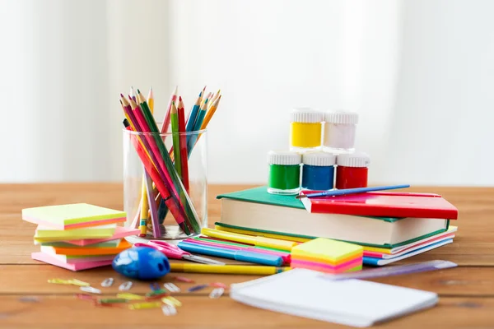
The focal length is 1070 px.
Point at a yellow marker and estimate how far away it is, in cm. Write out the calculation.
Position in the image: (226, 269)
Edges: (170, 266), (290, 269)
Size in pixels = sqrt((290 - 170)^2 + (269 - 266)^2) = 120 px
Physical size ≈ 11.9 cm
Distance from the camera = focal length * physical size / size in pixels = 1070 * 11.9 / 120 = 106.1 cm
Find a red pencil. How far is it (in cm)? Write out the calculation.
Position in the image: (183, 145)
Edges: (180, 96), (187, 191)
Size in pixels = sqrt((187 - 180)^2 + (191 - 96)^2) = 95 px
Physical size ≈ 10.4 cm
Distance from the camera = focal length * physical size / size in pixels = 1070 * 10.4 / 95 = 117.1 cm
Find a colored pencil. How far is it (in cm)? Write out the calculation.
Position in the image: (170, 168)
Edges: (137, 89), (197, 232)
Size in pixels = sqrt((197 - 137)^2 + (232 - 89)^2) = 155 px
Physical size ≈ 16.8 cm
Distance from the camera = focal length * physical size / size in pixels = 1070 * 16.8 / 155 = 116.0 cm
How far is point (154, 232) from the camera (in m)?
1.158
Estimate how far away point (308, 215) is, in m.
1.129
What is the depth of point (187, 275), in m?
1.042
